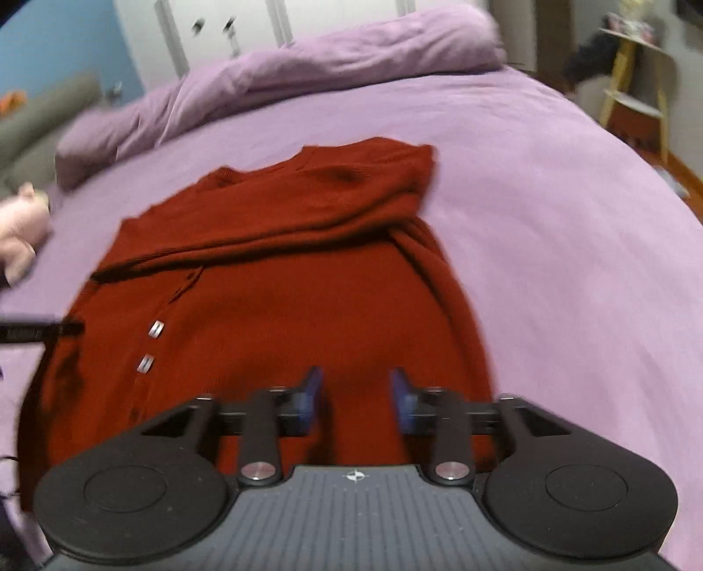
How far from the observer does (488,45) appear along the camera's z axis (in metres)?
0.608

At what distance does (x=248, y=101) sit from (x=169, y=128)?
0.891 feet

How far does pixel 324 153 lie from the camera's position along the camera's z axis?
398 mm

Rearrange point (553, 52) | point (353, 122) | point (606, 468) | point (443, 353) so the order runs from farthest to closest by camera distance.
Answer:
point (553, 52), point (353, 122), point (443, 353), point (606, 468)

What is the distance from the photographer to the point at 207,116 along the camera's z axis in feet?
2.603

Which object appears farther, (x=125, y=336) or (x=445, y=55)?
(x=445, y=55)

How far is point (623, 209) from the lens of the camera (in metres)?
0.226

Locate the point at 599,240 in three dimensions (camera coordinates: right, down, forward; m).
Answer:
(0.195, -0.046, 0.206)

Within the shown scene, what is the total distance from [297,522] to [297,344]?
0.135 m

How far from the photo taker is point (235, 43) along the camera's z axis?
1543 millimetres

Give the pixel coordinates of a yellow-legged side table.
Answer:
(633, 79)

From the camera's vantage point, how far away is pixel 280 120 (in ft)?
1.952

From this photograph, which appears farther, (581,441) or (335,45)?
(335,45)

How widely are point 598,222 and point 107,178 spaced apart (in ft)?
3.772

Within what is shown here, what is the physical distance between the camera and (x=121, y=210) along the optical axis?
0.493 m

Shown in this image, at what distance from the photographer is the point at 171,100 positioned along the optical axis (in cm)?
76.6

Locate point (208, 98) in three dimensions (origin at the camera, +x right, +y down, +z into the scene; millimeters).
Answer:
(-417, -568, 737)

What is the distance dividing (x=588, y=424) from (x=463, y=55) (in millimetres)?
864
